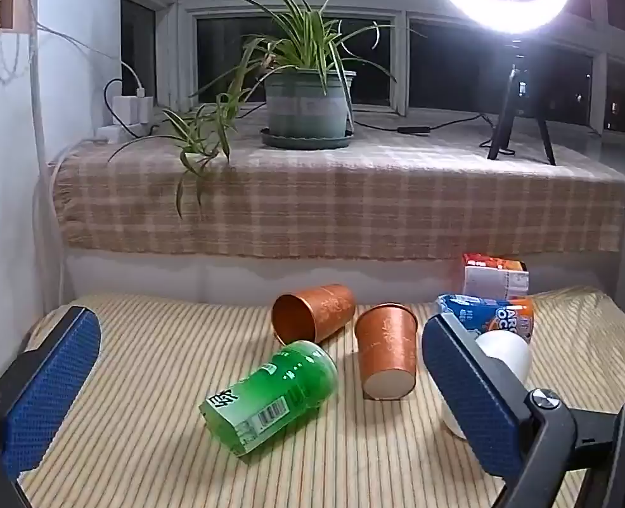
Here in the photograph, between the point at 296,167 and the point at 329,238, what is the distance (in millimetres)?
102

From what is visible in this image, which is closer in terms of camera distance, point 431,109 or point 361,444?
point 361,444

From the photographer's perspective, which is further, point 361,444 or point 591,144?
point 591,144

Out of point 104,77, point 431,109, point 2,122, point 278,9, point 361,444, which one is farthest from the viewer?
point 431,109

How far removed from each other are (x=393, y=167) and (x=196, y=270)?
0.976ft

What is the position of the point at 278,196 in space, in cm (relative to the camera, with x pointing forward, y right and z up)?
(48.2, -4.2, 7.2)

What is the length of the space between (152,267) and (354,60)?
92.6 centimetres

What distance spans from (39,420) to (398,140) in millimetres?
661

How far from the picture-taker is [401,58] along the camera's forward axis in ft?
3.540

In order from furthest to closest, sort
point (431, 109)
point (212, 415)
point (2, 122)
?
1. point (431, 109)
2. point (2, 122)
3. point (212, 415)

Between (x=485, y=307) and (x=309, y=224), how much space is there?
243mm

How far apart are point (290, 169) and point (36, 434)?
0.433m

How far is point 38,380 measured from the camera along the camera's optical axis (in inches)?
2.66

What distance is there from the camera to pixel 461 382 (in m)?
0.086

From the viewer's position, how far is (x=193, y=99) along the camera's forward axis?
1.078 meters

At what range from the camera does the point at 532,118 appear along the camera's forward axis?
121.0 cm

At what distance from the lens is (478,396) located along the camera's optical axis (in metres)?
0.080

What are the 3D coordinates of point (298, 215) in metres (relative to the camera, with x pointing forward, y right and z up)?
(0.494, -0.017, 0.048)

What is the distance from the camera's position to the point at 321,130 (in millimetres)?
545

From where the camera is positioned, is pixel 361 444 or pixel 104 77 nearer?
pixel 361 444

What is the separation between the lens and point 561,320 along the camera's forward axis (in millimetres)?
466

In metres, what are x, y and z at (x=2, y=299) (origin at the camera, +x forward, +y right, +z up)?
(0.376, -0.383, -0.072)

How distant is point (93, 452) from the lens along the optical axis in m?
0.274
